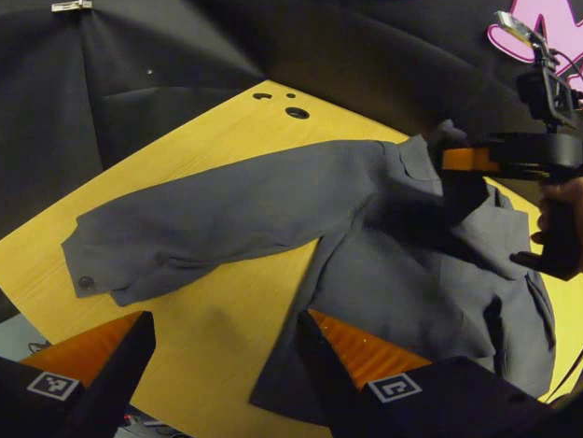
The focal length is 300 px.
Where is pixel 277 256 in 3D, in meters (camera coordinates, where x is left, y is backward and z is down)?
(0.015, -0.345, 0.049)

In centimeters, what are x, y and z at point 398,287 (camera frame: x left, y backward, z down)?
(-13.8, -35.4, 9.9)

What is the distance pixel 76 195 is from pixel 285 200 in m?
0.284

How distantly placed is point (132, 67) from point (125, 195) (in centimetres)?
51.6

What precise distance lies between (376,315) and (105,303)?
283 millimetres

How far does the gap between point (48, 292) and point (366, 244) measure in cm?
38.1

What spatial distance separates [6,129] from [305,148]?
0.664 m

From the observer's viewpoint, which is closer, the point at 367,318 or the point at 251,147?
the point at 367,318

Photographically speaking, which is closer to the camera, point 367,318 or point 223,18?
point 367,318

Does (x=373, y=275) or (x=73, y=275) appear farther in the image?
(x=373, y=275)

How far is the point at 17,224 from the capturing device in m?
0.542

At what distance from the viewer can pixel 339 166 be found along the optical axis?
49.7 centimetres

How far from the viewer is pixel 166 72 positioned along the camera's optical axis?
2.110ft

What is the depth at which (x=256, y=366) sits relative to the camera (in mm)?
244

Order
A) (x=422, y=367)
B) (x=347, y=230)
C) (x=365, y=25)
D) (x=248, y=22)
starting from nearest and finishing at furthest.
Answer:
(x=422, y=367)
(x=347, y=230)
(x=365, y=25)
(x=248, y=22)

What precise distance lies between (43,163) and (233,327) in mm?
667

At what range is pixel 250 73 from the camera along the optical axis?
708mm

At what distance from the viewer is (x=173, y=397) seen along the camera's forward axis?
0.200m

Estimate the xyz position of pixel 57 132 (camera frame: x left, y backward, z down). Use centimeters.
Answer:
(55.5, -52.5, -22.7)

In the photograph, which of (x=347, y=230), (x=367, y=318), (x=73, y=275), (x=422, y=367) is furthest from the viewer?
(x=347, y=230)

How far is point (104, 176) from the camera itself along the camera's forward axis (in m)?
0.354

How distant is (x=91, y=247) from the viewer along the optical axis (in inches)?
9.63

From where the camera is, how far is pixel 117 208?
29.9 centimetres
